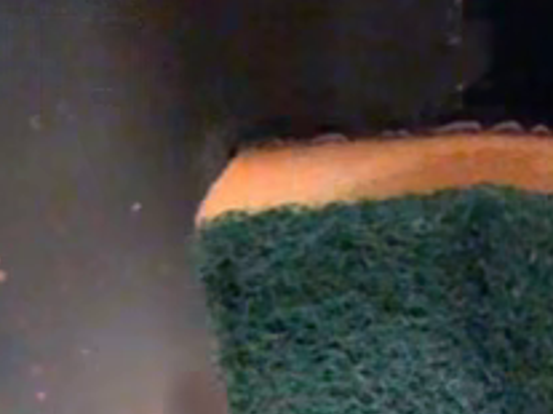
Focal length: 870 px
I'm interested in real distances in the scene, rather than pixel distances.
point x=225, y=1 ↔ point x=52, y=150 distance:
29 millimeters
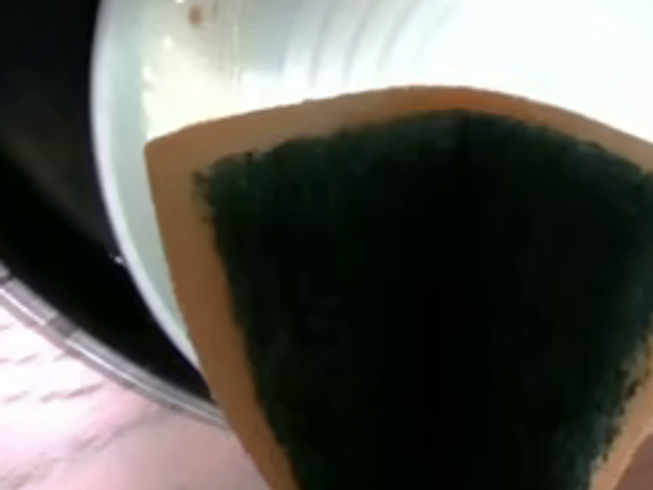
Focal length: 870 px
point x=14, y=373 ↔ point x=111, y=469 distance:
36 millimeters
